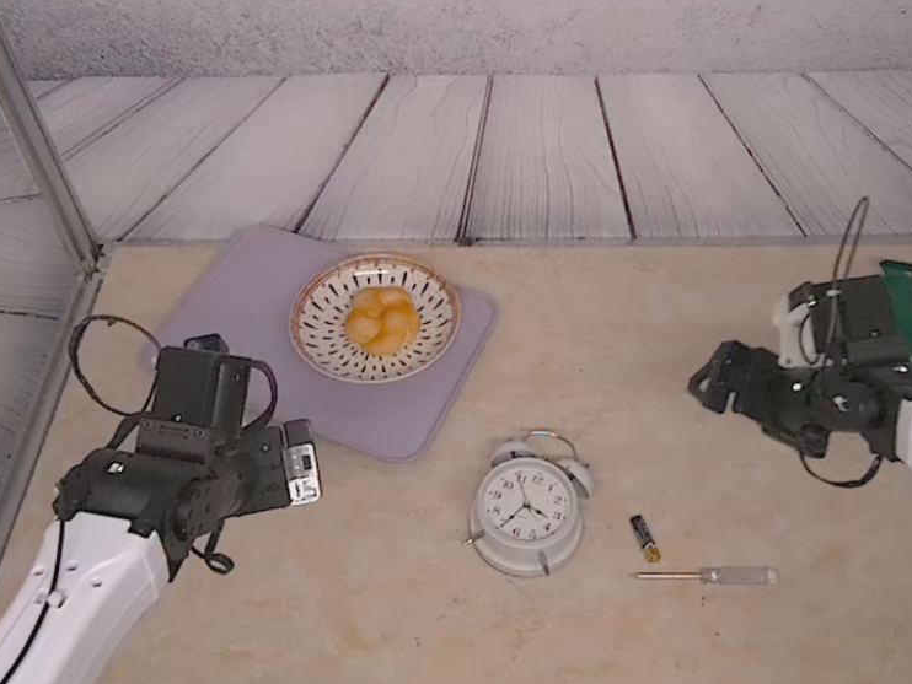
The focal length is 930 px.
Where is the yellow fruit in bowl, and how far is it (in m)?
(385, 321), 1.106 m
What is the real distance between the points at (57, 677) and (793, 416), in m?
0.596
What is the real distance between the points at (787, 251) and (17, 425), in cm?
99.6
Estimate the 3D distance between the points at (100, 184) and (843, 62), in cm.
92.5
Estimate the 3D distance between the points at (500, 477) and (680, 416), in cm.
24.1
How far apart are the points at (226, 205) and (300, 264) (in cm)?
12.7
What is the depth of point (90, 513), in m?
0.540
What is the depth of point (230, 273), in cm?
121.6
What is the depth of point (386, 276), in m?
1.167
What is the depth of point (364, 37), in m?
1.046
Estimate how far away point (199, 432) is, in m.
0.615
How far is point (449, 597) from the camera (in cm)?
91.9
